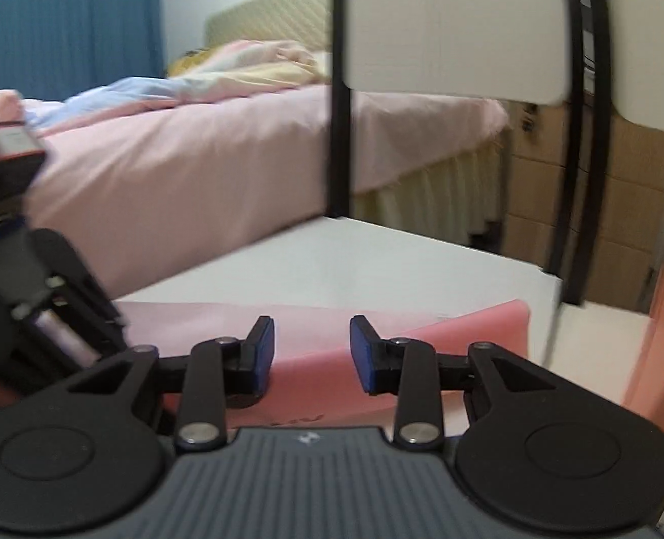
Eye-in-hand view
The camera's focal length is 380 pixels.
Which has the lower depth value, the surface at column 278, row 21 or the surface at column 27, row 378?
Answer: surface at column 27, row 378
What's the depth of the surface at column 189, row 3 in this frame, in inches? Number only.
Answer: 86.2
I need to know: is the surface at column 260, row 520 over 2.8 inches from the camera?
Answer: No.
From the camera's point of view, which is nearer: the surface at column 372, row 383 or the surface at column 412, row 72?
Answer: surface at column 372, row 383
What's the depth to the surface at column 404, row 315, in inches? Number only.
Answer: 13.3
